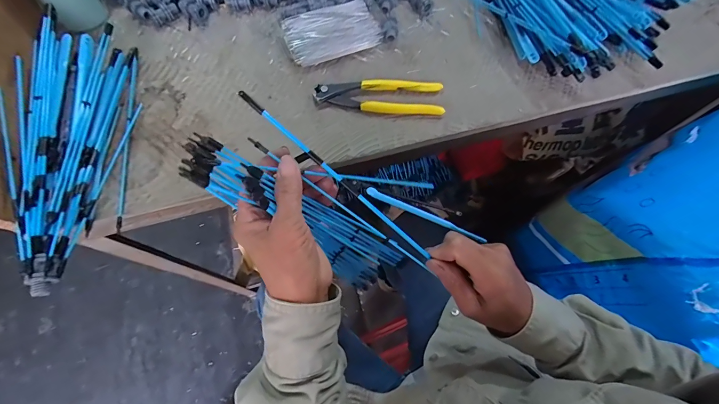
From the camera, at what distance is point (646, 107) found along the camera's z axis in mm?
645

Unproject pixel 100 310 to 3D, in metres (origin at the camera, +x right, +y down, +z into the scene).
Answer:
(-0.820, 0.343, 0.993)

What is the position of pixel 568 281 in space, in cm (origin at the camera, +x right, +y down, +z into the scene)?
(40.1, 15.2, 60.3)

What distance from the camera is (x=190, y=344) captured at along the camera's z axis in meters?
0.969

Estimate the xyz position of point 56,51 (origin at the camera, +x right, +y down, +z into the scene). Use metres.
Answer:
(-0.343, -0.171, 0.356)

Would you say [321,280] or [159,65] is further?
[159,65]

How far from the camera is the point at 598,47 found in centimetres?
41.2

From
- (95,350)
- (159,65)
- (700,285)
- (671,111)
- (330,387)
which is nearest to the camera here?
(330,387)

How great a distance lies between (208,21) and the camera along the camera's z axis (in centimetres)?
46.1

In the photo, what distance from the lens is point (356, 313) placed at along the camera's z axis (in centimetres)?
99.9

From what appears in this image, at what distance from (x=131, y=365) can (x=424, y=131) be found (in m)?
1.093

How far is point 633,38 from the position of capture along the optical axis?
0.414 meters

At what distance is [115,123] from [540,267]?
78.7 centimetres

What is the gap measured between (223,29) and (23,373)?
118.5 centimetres

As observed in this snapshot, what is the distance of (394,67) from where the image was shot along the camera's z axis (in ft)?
1.426

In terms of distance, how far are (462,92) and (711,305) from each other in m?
0.360

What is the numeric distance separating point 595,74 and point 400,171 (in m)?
0.463

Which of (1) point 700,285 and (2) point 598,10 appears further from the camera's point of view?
(2) point 598,10

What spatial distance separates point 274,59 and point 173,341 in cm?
93.6

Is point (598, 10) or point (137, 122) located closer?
point (137, 122)

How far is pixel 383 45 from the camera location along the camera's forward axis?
449mm

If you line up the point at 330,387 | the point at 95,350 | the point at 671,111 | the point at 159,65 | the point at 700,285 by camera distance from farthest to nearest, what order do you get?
the point at 95,350, the point at 671,111, the point at 159,65, the point at 700,285, the point at 330,387

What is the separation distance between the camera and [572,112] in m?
0.429
